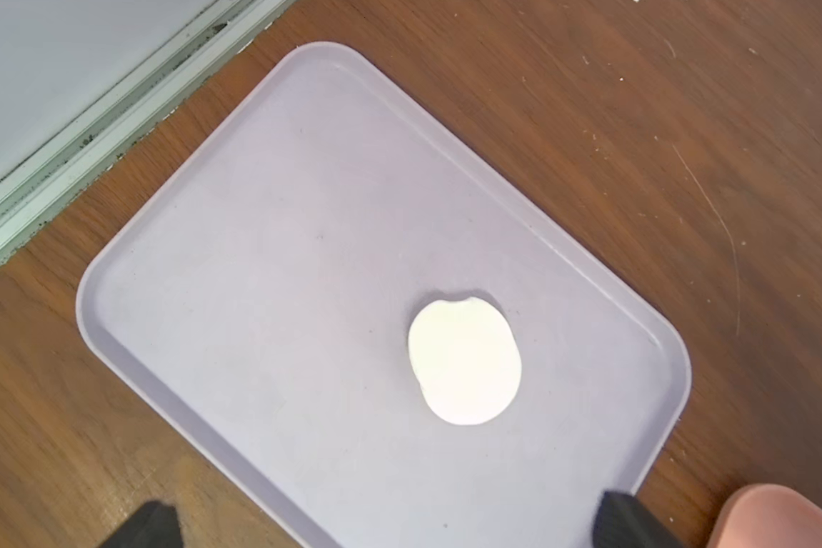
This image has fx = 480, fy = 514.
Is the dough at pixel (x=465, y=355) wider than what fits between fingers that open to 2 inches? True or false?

True.

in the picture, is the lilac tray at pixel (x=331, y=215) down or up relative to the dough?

up

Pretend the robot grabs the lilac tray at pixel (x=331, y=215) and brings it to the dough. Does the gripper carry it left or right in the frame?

right

